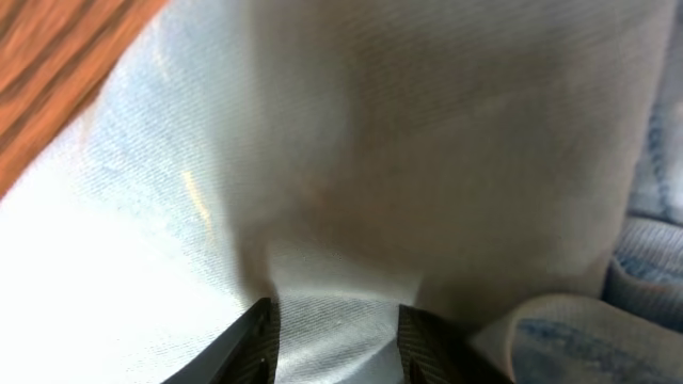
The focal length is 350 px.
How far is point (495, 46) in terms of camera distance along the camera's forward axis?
0.216 ft

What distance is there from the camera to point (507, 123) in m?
0.073

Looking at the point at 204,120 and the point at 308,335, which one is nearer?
the point at 204,120

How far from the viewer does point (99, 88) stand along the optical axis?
0.079 metres

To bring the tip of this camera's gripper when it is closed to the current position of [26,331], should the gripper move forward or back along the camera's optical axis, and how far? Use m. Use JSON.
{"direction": "forward", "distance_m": 0.020}

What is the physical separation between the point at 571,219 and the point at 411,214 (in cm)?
3.6

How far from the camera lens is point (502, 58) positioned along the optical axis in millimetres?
67

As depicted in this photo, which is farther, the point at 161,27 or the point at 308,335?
the point at 308,335

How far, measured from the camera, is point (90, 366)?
0.392ft

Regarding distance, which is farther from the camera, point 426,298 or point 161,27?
point 426,298

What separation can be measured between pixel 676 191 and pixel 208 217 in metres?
0.106

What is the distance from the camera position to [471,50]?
6.7 centimetres

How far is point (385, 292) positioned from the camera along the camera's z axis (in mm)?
93

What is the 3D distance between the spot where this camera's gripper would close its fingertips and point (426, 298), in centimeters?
2.5

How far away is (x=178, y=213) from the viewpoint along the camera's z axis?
0.091 m

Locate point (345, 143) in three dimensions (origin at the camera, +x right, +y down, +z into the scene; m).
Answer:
(0.002, -0.011, 0.079)

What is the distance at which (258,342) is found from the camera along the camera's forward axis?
0.078 m

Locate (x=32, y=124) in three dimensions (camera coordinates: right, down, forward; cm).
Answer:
(-7.7, -1.7, 8.6)

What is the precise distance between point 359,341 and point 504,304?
41 mm

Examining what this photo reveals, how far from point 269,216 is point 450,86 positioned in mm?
53

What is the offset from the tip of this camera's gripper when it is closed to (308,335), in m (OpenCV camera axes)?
(-0.008, 0.007, 0.005)

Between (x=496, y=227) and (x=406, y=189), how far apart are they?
2.3 centimetres

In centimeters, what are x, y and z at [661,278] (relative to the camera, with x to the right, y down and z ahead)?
(7.2, 2.0, 7.7)

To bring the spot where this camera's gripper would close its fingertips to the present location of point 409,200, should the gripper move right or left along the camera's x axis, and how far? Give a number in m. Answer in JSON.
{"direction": "right", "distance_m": 0.017}

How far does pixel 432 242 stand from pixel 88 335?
0.115 m
